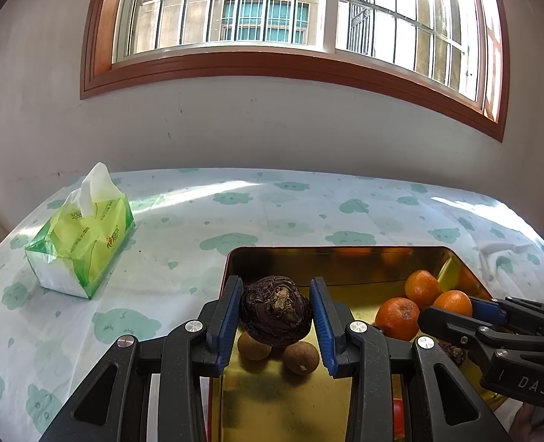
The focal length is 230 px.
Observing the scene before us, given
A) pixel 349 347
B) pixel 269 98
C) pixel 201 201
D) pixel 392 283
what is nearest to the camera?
pixel 349 347

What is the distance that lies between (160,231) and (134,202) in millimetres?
119

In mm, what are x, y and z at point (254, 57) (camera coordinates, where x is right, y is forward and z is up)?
(-44, 468, 403)

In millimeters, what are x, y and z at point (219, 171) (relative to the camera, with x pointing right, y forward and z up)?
(-112, 483, 107)

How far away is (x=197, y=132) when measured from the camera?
567 millimetres

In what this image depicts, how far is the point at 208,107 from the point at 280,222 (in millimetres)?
405

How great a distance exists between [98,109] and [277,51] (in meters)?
0.555

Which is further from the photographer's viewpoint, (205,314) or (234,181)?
(234,181)

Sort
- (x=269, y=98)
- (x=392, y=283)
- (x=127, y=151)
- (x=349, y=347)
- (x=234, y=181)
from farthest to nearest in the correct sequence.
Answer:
1. (x=127, y=151)
2. (x=269, y=98)
3. (x=234, y=181)
4. (x=392, y=283)
5. (x=349, y=347)

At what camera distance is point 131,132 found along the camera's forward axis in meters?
0.549

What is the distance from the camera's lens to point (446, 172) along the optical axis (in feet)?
2.059

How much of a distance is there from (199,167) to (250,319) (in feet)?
1.893

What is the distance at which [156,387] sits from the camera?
0.115 m

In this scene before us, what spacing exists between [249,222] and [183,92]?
1.434 feet

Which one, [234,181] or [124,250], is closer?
[124,250]

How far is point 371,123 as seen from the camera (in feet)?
1.846

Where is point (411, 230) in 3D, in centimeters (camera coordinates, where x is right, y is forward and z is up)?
(22.6, 32.9, -1.4)

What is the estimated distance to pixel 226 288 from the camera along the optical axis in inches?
4.26

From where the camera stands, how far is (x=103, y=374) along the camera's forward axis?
4.8 cm

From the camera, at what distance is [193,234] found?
0.285 metres

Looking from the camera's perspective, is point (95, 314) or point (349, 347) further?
point (95, 314)

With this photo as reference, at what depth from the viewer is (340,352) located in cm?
7.0

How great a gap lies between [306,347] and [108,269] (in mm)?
218
